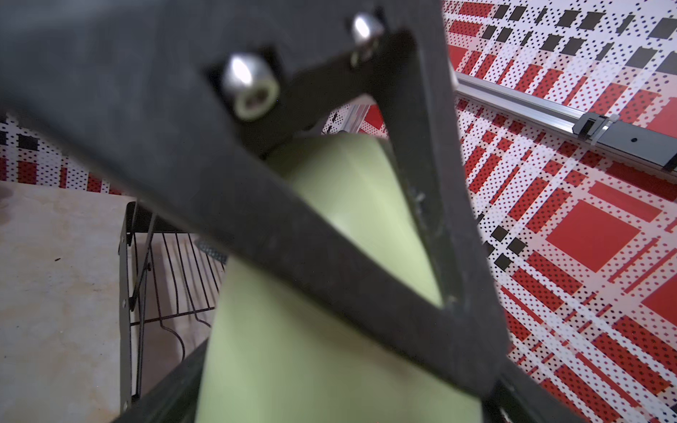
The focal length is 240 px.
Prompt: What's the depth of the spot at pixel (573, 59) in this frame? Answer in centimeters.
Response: 36.1 cm

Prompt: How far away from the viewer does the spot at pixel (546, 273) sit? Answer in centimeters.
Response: 37.7 cm

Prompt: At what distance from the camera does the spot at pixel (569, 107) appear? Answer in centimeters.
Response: 36.3 cm

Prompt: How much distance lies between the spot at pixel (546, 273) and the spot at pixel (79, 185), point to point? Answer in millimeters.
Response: 796 mm

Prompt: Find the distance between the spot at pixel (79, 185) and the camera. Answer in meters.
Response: 0.431 m

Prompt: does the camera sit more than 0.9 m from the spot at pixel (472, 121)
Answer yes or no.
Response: no

